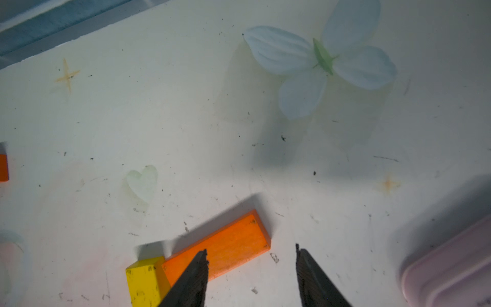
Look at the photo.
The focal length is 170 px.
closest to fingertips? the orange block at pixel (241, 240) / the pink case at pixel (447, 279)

orange block

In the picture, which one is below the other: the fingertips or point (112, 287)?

point (112, 287)

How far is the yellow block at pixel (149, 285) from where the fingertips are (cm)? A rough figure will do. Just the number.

11

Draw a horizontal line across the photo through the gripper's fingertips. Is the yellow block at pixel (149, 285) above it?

no

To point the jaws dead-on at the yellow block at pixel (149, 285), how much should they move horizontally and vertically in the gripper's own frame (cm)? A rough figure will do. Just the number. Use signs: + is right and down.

-8, 7

